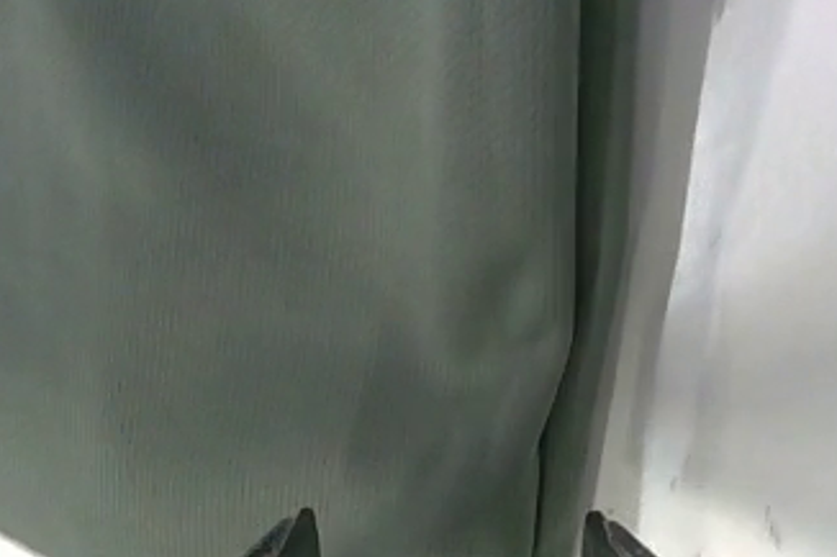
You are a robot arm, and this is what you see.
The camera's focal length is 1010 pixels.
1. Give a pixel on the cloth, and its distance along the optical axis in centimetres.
column 412, row 304, 16.4 centimeters
